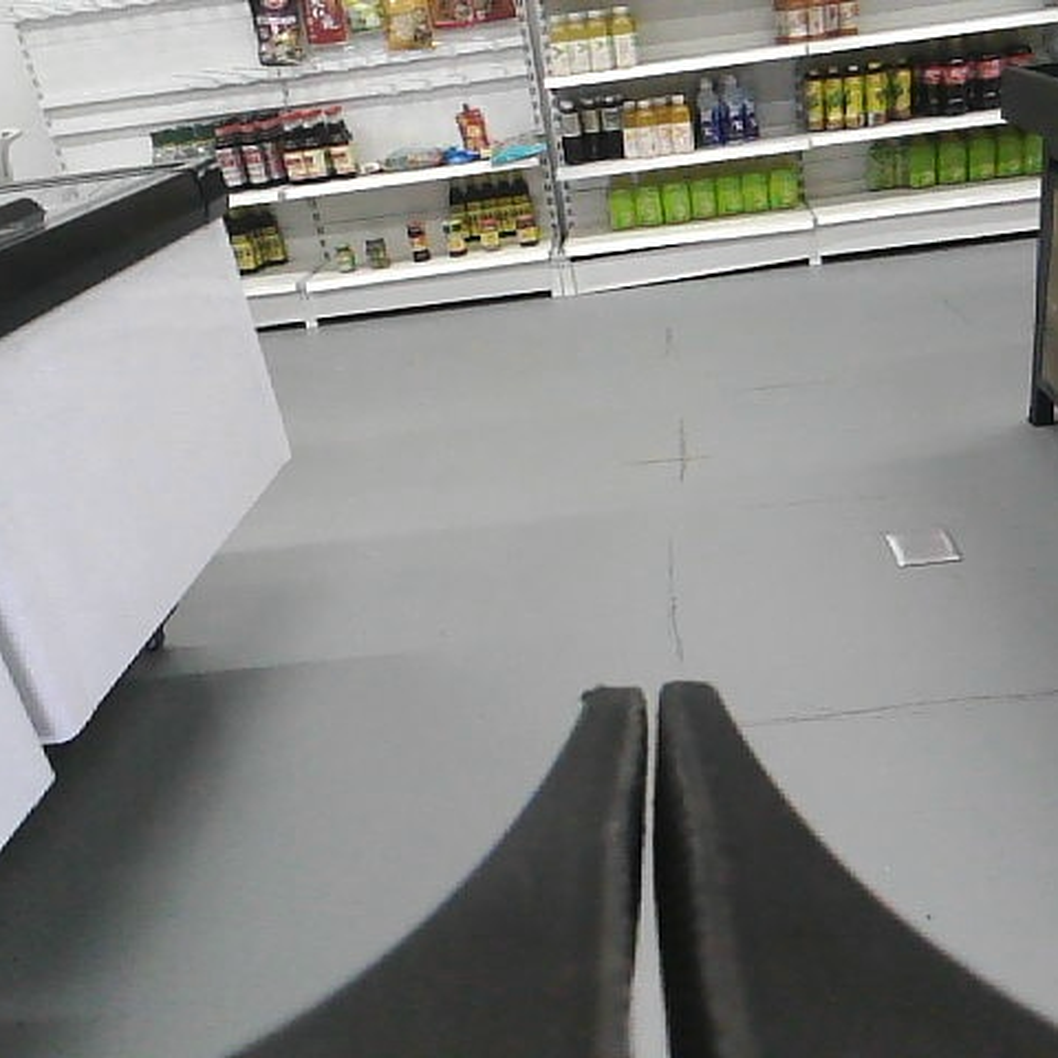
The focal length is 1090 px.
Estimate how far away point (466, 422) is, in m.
2.91
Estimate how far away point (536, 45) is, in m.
3.93
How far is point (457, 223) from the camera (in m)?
3.95
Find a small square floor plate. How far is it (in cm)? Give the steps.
Location: (929, 545)
Edge pixels: (890, 551), (956, 544)
Size in pixels = √((956 − 890)² + (551 − 544)²) = 66 px
Physical size ≈ 12.0 cm
Depth = focal length × physical size ÷ size in pixels = 1090 × 12.0 ÷ 66 = 198.2 cm
